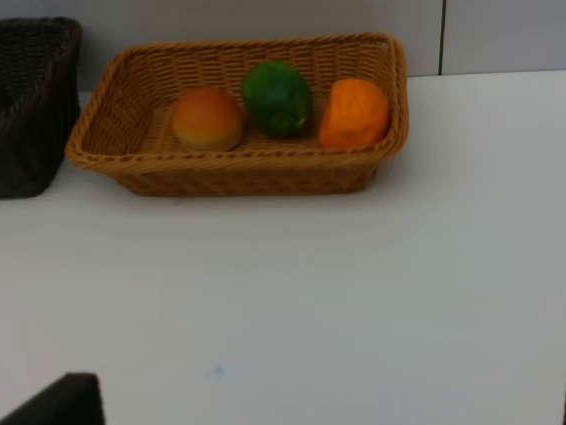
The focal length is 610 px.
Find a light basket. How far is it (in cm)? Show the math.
Location: (246, 170)
Edges: (74, 128), (408, 110)
Size in the image = √((408 - 74)² + (128 - 110)²) = 334 px
Physical size ≈ 30.3 cm
Distance = focal length · physical size / size in the image = 610 · 30.3 / 334 = 55.3 cm
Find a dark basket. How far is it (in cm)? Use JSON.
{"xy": [30, 111], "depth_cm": 54.8}
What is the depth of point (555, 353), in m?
0.446
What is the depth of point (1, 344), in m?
0.487
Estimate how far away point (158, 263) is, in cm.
53.4
